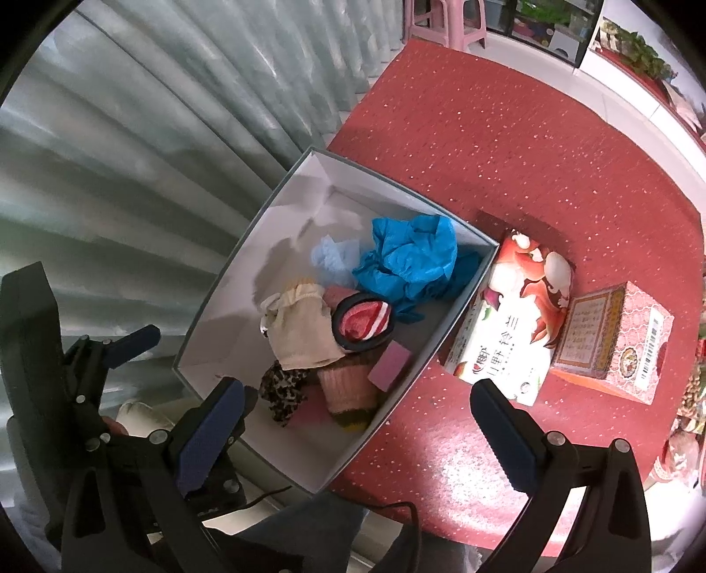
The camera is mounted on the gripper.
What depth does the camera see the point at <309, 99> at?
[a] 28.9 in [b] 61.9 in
a

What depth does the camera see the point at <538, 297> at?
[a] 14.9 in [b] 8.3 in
b

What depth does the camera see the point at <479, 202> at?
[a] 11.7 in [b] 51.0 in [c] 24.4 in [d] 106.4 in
a

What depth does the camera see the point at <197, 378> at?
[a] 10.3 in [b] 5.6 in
a

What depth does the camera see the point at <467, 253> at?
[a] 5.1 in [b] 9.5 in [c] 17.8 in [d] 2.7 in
b

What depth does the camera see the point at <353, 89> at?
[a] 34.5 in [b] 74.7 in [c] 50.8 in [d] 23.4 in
a

